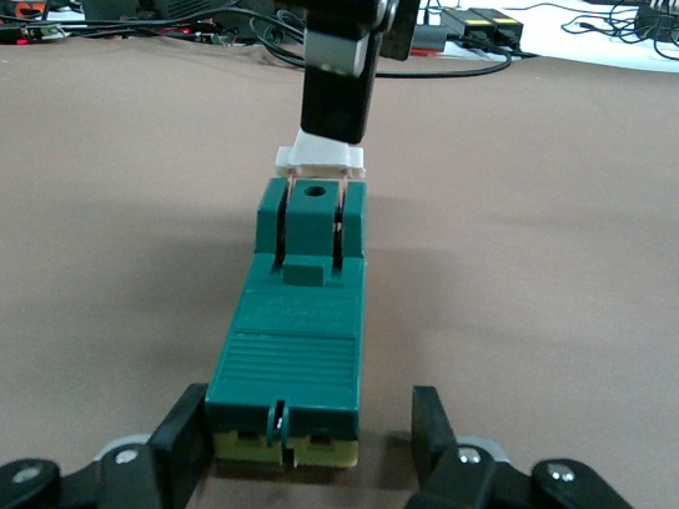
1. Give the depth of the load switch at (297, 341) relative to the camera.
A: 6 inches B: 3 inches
A
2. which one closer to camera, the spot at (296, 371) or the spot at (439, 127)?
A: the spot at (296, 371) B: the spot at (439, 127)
A
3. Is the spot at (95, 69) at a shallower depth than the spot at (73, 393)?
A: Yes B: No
B
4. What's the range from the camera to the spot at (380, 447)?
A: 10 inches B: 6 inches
B
